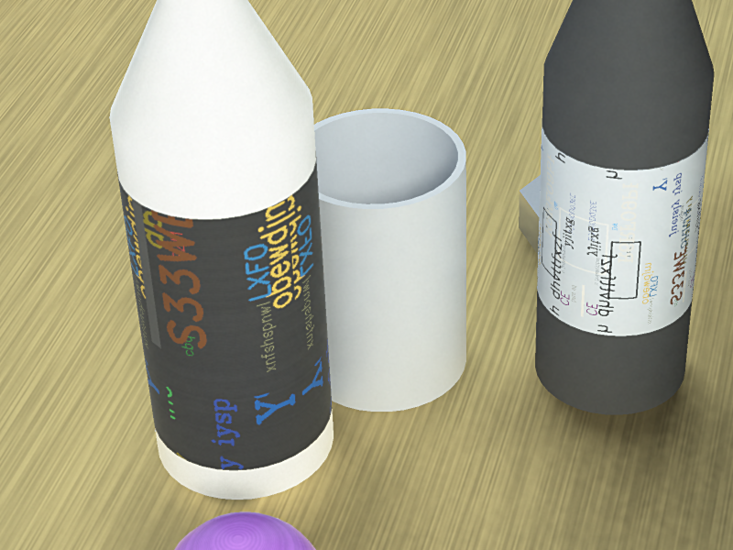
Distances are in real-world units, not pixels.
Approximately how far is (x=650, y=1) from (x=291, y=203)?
0.14 meters

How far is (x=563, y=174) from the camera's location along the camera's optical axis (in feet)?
2.09

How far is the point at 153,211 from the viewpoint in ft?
1.93

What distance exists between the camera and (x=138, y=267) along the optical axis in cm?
61.4

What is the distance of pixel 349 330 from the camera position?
67.5 centimetres

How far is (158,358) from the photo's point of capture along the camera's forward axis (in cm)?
63.5

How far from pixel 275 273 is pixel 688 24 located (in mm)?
165

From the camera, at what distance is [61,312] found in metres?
0.75

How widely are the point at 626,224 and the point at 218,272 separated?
0.488 ft

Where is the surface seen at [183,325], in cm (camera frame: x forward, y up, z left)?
(61.4, -1.8, 6.3)

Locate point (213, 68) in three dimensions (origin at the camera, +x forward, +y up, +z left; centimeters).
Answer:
(56.4, 6.6, 4.8)

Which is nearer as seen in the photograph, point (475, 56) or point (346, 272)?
point (346, 272)

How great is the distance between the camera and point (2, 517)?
659mm

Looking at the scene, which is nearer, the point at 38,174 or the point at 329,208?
the point at 329,208

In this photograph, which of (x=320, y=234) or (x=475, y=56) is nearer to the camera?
(x=320, y=234)

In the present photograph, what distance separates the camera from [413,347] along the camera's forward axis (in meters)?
0.68

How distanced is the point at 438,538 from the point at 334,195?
0.481ft

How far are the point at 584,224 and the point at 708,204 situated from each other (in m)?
0.18

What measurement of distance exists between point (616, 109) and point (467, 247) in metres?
0.18

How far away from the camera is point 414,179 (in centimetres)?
70.3

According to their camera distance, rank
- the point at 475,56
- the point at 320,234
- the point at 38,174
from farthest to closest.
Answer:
the point at 475,56, the point at 38,174, the point at 320,234

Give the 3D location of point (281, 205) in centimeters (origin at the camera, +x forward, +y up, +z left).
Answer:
(59.1, 2.3, 2.8)

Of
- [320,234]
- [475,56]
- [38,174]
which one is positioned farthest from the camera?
[475,56]
